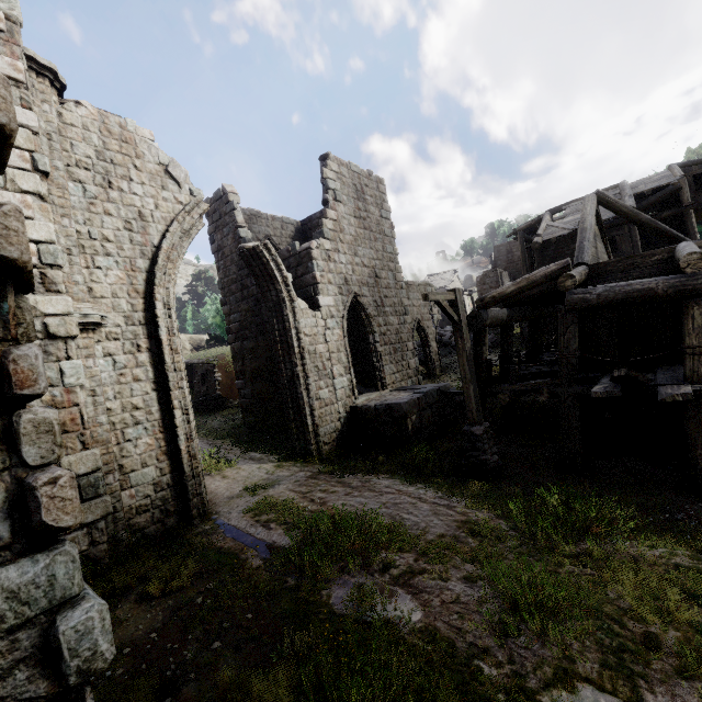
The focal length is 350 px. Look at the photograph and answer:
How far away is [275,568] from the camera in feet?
19.4

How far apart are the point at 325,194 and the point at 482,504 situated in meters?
11.6

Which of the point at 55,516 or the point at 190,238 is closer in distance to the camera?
the point at 55,516

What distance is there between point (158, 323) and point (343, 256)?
7684mm

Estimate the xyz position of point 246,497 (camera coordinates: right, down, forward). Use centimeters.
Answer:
(-259, 362, 867)

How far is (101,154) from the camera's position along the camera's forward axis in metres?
7.57

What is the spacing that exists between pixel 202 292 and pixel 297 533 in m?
58.7

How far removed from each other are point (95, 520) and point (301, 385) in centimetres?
579

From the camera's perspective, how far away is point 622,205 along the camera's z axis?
13.3 metres

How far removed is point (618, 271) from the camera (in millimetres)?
9562

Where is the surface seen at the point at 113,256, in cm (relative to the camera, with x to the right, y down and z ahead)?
(-505, -202, 746)

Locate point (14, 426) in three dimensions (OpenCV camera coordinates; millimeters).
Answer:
(-2181, 487, 2277)

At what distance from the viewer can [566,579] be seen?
16.0 feet

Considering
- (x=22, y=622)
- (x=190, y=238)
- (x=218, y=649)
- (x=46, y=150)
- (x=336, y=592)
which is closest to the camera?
(x=22, y=622)

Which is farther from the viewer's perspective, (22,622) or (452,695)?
(452,695)

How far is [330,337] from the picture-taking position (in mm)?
12297

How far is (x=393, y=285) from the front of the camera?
16062 mm

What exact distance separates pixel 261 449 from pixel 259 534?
5384 mm

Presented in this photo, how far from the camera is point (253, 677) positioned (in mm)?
3980

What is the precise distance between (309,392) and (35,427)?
28.5ft

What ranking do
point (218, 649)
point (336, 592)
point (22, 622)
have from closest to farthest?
point (22, 622)
point (218, 649)
point (336, 592)

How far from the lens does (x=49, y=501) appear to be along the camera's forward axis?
2111 mm

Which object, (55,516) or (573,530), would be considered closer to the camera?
(55,516)
